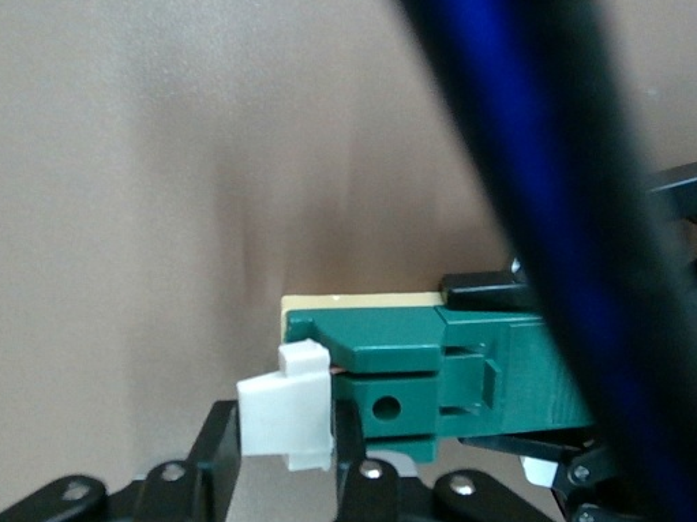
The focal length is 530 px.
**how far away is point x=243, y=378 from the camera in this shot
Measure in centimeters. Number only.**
20.0

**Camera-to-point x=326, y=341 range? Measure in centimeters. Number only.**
16.5

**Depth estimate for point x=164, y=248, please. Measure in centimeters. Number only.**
18.4

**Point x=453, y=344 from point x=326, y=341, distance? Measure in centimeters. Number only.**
4.3

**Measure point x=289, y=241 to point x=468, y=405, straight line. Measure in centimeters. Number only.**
8.3

